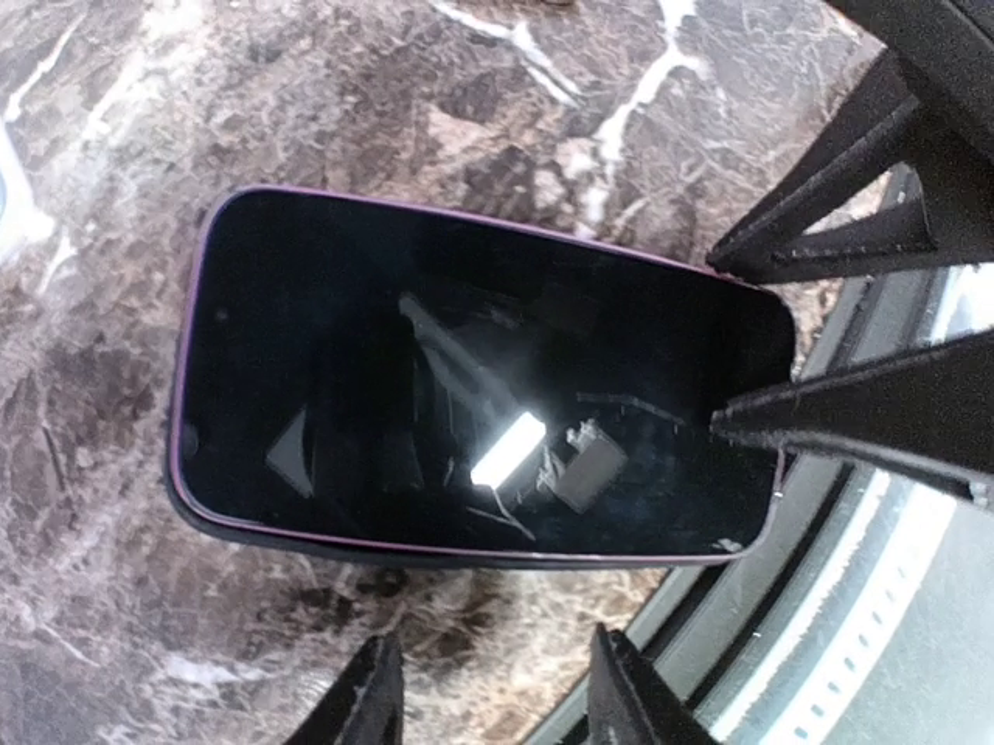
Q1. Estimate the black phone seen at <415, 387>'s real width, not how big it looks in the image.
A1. ~73 millimetres

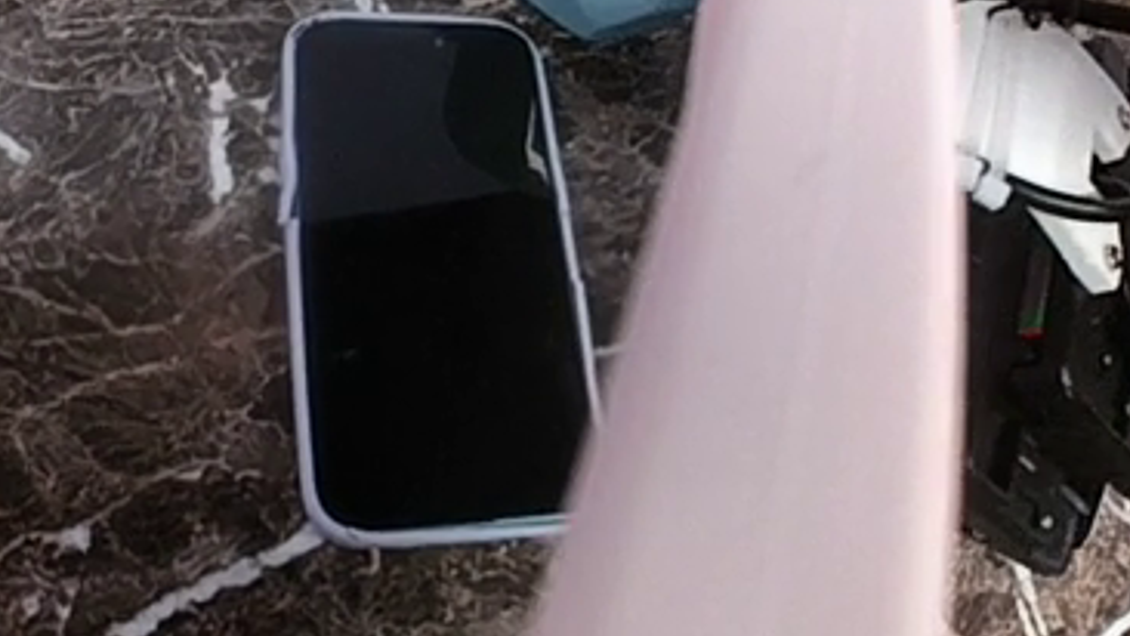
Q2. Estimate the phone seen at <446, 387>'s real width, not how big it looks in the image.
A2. ~75 millimetres

